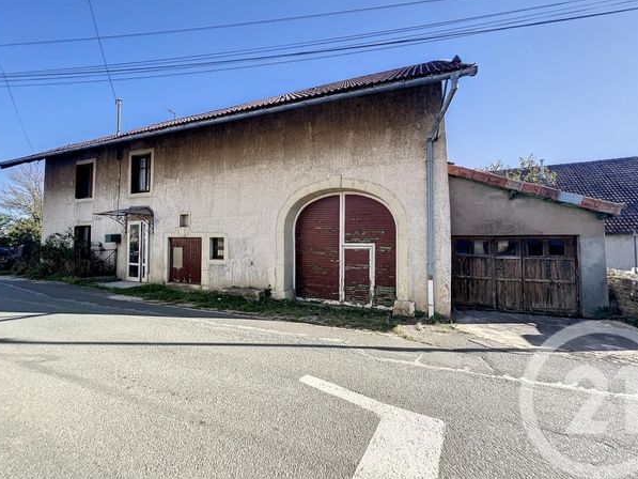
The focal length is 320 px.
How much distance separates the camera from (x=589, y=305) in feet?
24.5

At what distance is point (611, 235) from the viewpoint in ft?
43.6

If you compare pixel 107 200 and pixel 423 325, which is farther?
pixel 107 200

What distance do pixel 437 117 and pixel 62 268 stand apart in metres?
14.7

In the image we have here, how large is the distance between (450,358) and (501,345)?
126cm

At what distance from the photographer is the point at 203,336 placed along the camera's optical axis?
5.34 m

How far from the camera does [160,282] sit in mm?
11121

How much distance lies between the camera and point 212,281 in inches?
396

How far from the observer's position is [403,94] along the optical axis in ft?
25.4

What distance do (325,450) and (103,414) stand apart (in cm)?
197

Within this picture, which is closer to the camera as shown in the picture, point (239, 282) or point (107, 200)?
point (239, 282)

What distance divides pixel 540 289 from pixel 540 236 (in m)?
1.27

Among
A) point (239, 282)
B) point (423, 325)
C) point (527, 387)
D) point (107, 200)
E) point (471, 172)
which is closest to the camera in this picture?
point (527, 387)

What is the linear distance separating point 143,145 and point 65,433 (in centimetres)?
1159

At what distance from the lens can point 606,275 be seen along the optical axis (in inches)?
292

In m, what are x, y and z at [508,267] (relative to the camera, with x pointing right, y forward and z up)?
(4.72, 8.08, -0.70)

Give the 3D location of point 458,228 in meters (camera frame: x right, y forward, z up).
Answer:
(3.61, 8.30, 0.30)

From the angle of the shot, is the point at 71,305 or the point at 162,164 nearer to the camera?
the point at 71,305

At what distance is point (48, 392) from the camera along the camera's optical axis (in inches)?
123

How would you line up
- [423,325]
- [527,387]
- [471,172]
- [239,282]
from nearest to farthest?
[527,387], [423,325], [471,172], [239,282]

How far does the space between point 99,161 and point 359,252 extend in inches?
461

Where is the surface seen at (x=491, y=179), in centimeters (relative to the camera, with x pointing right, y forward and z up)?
(422, 789, 149)

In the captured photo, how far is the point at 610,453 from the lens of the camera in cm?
243
